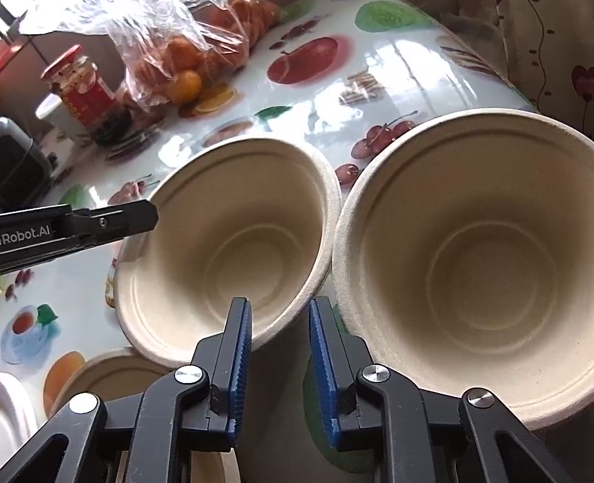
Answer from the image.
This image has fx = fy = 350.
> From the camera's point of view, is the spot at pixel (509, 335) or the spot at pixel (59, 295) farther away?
The spot at pixel (59, 295)
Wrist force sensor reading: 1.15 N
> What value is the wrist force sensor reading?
1.15 N
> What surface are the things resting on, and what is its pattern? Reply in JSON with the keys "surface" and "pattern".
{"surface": "table with a shiny covering", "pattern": "fruit and leaves"}
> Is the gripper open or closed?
It is open.
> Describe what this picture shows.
A dark gripper is held over a table with beige bowls on it, and a jar and a plastic bag of orange fruit are in the background.
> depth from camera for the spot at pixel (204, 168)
192 mm
